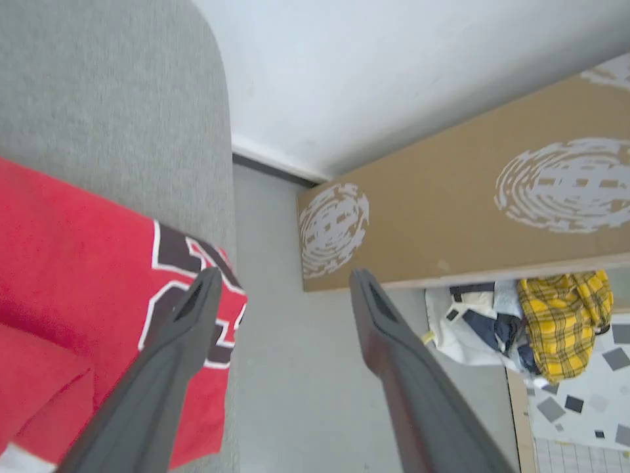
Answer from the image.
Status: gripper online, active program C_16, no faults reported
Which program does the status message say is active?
C_16

Which one's nearer, the garment at pixel [0, 263] or the surface at [372, 202]?
The garment at pixel [0, 263] is in front.

What is the direct line distance between the garment at pixel [0, 263] and the surface at [125, 283]?
It's about 54 mm.

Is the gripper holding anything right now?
No, its two fingers are open with nothing between them but a view of the floor.

quick check: the surface at [363, 253] or the surface at [125, 283] closer to cam?
The surface at [125, 283] is in front.

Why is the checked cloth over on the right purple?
It isn't purple; the checked cloth is yellow with dark lines.

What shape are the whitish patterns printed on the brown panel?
Round, like ovals made of rings

